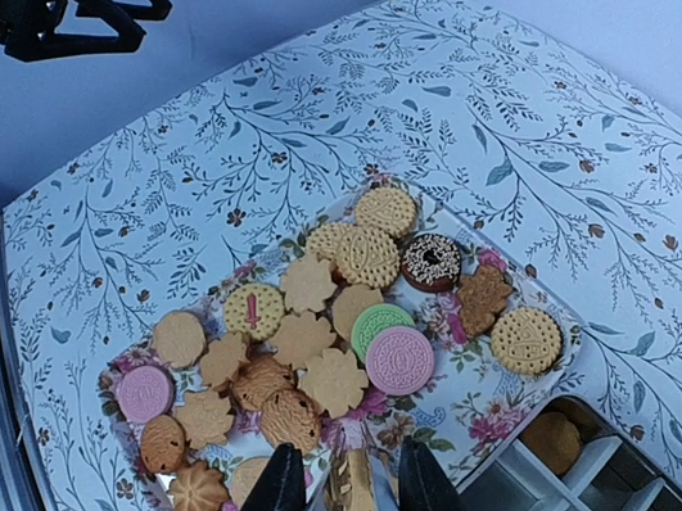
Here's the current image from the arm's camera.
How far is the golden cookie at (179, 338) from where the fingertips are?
22.9 cm.
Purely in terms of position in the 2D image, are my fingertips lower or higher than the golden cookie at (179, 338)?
Lower.
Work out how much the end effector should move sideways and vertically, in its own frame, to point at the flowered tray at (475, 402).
8.1 cm right, 11.8 cm down.
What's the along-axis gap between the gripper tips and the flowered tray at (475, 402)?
12.5 cm.
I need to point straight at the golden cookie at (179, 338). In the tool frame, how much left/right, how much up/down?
11.9 cm left, 10.0 cm down.
